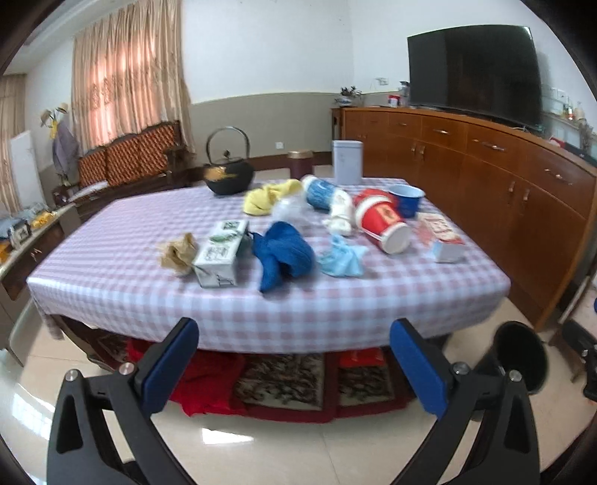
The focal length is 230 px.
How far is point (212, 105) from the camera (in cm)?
207.8
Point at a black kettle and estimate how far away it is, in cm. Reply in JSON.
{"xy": [227, 175], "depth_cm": 55.3}
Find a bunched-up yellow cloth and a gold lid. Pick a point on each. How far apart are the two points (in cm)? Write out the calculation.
Bunched-up yellow cloth: at (260, 201), depth ≈ 45.4 cm
Gold lid: at (297, 154), depth ≈ 57.0 cm
Difference across the image ≈ 17.9 cm
Depth difference = 57.0 - 45.4 = 11.6 cm
Distance = √(difference across the image² + depth difference²) = √(17.9² + 11.6²) = 21.3 cm
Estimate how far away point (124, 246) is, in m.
0.405
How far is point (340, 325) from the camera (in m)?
0.264
